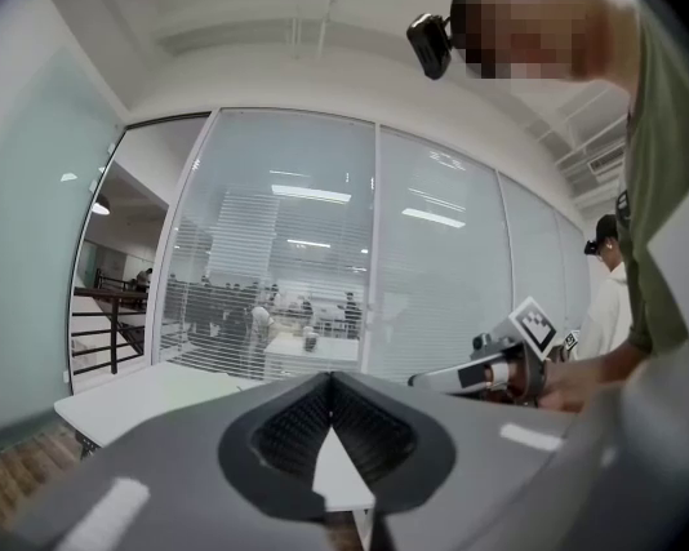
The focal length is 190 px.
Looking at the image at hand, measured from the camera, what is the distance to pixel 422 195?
1.03m

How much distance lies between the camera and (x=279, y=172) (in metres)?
0.90

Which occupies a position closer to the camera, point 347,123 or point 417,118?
point 347,123

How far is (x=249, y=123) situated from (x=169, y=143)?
3.638 ft

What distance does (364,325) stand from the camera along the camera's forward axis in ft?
2.83

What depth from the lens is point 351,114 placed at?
1.02 metres

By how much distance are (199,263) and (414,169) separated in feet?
4.17

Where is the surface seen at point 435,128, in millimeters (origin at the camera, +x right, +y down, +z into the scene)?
(687, -1071, 1181)

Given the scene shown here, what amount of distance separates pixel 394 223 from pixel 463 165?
77.4cm

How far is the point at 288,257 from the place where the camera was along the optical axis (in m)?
0.86

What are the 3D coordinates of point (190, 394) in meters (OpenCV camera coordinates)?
(-0.505, 0.400, 0.465)

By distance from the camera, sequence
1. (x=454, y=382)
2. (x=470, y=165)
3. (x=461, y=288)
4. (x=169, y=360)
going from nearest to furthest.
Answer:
1. (x=454, y=382)
2. (x=169, y=360)
3. (x=461, y=288)
4. (x=470, y=165)

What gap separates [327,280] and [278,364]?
1.454ft

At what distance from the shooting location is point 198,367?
709 mm

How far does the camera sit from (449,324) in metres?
0.95

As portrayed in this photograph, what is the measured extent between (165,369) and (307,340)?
25.90 inches

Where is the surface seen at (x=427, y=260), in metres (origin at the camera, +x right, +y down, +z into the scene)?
(0.428, -0.080, 0.971)

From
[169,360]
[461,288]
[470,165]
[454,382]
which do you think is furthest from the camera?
[470,165]

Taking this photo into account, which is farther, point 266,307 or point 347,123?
point 347,123

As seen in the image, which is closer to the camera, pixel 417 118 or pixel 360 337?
pixel 360 337

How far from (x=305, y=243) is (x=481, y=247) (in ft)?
3.39

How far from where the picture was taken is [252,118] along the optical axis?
918 millimetres

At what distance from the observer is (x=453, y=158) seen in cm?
113.5
